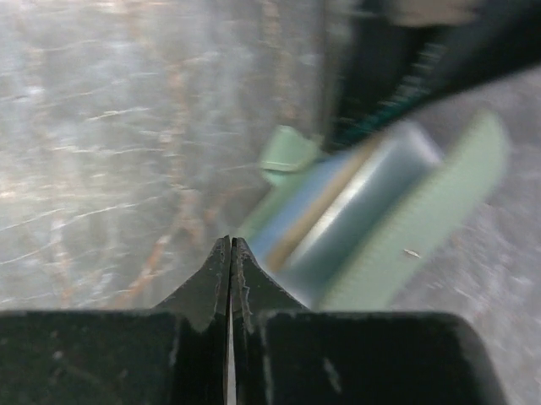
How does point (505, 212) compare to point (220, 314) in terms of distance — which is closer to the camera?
point (220, 314)

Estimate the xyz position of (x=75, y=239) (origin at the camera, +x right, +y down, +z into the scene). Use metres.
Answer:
(-0.085, 0.016, 0.151)

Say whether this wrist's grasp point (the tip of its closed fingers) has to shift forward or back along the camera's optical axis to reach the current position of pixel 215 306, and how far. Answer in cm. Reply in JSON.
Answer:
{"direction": "back", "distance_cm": 6.9}

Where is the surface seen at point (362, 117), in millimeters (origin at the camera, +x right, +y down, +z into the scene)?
(30, -28, 125)

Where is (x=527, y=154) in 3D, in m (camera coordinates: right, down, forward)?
(0.135, -0.025, 0.205)

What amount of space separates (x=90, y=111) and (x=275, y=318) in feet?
0.458

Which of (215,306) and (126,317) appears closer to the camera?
(126,317)

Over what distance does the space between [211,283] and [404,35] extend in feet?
0.257

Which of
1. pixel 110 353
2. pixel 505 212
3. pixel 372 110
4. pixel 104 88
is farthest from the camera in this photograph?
pixel 505 212

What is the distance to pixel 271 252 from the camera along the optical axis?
6.93 inches

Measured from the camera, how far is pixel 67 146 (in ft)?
0.467

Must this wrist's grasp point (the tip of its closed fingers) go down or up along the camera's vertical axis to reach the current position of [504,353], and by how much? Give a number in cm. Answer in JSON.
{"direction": "down", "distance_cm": 7.5}

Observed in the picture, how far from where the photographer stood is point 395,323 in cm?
3.4

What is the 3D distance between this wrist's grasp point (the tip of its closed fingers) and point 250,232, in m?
0.025

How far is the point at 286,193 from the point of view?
0.567 ft

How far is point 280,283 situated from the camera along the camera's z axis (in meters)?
0.180

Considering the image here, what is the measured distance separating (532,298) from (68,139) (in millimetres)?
266

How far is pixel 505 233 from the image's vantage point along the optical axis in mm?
214

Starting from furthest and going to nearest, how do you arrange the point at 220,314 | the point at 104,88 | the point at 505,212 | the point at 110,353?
the point at 505,212 → the point at 104,88 → the point at 220,314 → the point at 110,353

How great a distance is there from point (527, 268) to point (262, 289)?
0.657ft

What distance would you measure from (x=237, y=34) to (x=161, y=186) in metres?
0.072

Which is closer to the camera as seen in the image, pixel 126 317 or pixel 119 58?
pixel 126 317

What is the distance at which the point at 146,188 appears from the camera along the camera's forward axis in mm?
155

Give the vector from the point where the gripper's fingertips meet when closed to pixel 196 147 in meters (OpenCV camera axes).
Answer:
(-0.016, -0.041, 0.009)

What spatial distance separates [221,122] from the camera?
0.158m

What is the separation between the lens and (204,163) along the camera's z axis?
0.523 ft

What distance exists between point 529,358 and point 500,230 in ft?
0.306
